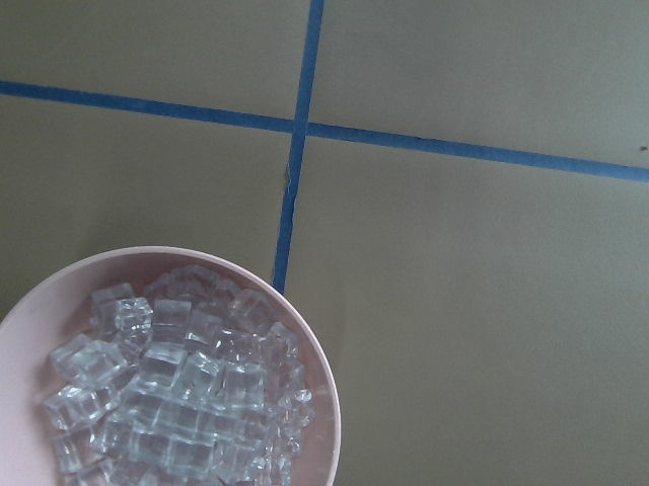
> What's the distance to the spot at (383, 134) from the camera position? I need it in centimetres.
The camera is 35.3 centimetres from the spot at (383, 134).
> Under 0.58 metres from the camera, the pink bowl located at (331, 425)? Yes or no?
yes
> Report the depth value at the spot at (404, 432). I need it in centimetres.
35.4 centimetres, roughly.
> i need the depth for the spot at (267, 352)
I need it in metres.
Maybe 0.305 metres.
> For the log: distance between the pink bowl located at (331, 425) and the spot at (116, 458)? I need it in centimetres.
It comes to 14.0 centimetres.
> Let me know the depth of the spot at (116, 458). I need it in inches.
11.6 inches, roughly.
